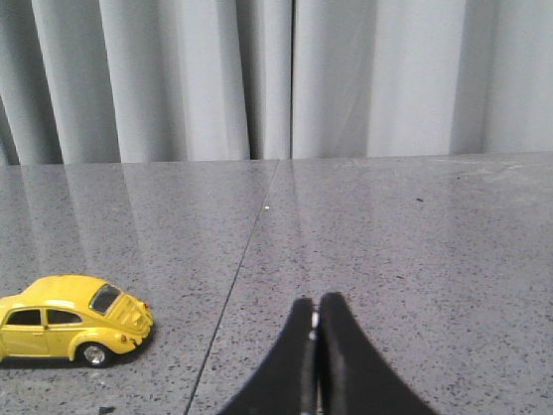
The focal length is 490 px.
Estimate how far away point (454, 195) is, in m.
0.532
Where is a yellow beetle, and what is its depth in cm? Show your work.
Pixel: (71, 317)
Opposite edges: (76, 275), (76, 357)
Size in the image = 357 − 275 = 82 px
Actual size ≈ 4.8 cm
Depth = focal length × actual size ÷ size in the image = 490 × 4.8 ÷ 82 = 28.7 cm
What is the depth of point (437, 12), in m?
0.636
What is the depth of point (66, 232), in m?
0.469
